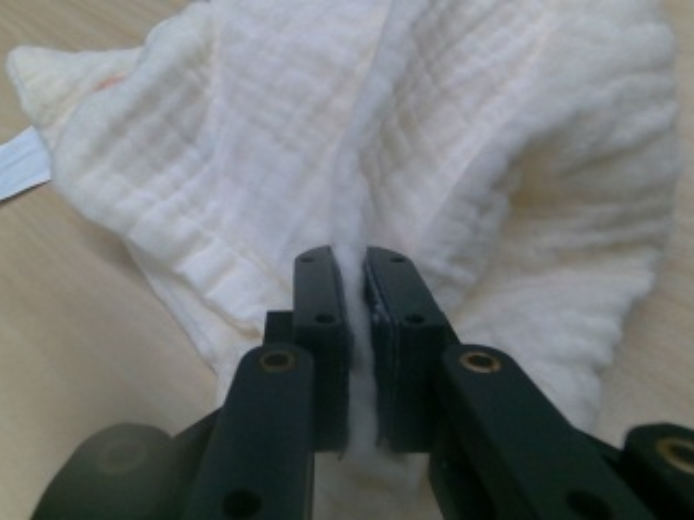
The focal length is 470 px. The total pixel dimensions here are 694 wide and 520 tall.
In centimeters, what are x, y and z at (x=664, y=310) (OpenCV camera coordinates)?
(7.0, 1.1, 11.0)

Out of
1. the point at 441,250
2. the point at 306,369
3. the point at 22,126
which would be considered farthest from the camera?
the point at 22,126

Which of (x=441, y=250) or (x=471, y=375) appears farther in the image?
(x=441, y=250)

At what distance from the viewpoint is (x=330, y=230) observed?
0.343ft

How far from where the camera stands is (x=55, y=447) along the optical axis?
0.350 feet

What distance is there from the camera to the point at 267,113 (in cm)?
13.4

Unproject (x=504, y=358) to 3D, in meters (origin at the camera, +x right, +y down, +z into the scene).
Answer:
(0.023, 0.015, 0.072)

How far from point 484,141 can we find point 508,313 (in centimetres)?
4.4

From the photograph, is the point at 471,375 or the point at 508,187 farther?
the point at 508,187

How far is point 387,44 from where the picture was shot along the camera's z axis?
0.432 ft

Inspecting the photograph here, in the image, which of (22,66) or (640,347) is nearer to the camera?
(640,347)

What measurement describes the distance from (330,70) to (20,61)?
0.121 meters

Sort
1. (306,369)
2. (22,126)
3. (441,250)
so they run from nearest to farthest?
1. (306,369)
2. (441,250)
3. (22,126)

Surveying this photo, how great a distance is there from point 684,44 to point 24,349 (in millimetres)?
206

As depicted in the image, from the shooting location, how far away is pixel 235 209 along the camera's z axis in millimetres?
118

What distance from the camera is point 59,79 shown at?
0.531 ft

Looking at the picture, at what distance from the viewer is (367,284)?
0.091m

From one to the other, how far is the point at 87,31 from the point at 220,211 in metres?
0.126

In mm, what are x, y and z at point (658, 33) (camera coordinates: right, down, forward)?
(77, -56, 123)

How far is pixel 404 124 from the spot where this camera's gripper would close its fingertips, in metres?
0.046

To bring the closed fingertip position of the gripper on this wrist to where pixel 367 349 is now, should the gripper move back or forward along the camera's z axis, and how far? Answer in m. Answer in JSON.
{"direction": "back", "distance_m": 0.027}

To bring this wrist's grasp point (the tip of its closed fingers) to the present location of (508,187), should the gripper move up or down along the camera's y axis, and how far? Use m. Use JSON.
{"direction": "up", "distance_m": 0.022}

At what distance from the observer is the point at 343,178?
4.33 inches

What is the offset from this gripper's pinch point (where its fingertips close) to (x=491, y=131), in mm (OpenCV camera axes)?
(36, -38, 7)

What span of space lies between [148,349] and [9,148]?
3.93 inches

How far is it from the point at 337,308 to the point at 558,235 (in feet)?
0.174

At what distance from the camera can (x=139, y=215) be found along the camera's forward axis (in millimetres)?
112
